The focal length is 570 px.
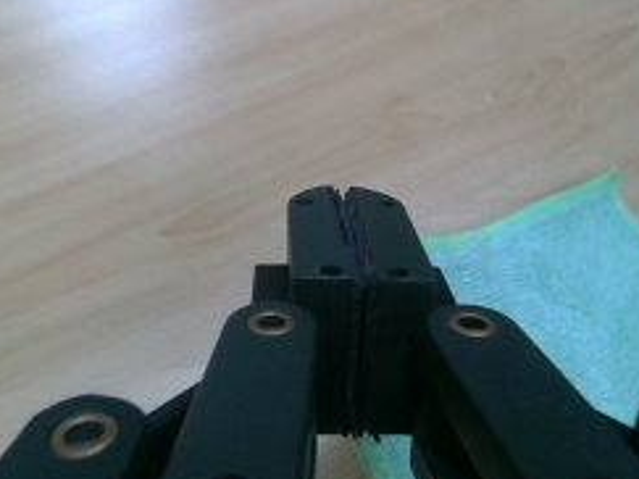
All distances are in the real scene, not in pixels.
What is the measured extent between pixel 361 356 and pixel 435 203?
0.190 metres

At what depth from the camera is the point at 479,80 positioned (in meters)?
0.321

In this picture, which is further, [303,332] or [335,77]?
[335,77]

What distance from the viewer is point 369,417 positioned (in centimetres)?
8.8

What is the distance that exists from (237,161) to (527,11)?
0.220 meters

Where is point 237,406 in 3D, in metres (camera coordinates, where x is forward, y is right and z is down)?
(0.062, -0.009, 0.018)

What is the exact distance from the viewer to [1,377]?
202 mm

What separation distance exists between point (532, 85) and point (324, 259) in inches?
10.88

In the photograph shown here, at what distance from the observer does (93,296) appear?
223 mm

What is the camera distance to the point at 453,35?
1.114ft

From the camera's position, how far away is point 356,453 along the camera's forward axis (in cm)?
20.5

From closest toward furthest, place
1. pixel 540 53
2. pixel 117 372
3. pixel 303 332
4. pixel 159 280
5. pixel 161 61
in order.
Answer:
pixel 303 332
pixel 117 372
pixel 159 280
pixel 161 61
pixel 540 53

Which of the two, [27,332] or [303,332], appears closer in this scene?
[303,332]

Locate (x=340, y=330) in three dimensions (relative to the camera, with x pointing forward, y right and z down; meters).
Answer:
(0.088, 0.003, 0.014)

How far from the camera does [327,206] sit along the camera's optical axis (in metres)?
0.117

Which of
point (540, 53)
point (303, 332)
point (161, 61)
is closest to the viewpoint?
point (303, 332)

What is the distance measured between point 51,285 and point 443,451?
191 millimetres

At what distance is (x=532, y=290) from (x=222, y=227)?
13.8cm

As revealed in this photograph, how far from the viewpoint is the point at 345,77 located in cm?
30.8

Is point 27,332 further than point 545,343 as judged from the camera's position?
No

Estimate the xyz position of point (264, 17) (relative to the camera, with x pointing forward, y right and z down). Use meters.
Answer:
(0.326, -0.032, -0.127)

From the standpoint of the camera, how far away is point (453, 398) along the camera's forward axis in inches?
2.70

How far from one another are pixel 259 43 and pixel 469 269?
0.550 feet
